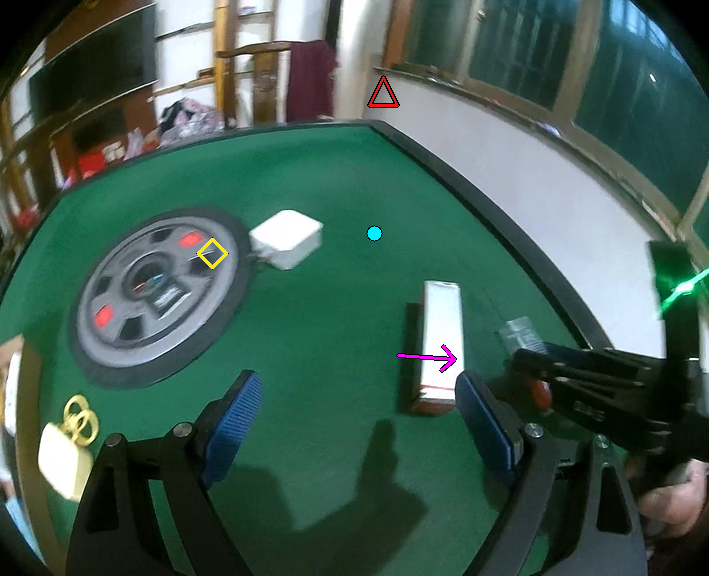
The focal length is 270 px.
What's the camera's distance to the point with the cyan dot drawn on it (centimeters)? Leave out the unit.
28.1

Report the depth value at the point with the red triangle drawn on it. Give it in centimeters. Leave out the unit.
138.8

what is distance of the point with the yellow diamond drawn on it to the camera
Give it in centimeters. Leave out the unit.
24.2

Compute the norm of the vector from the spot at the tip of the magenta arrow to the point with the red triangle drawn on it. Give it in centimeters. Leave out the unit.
187.0

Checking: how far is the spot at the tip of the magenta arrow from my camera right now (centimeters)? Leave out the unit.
16.0

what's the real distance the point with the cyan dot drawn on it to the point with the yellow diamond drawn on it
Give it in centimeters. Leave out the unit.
16.8

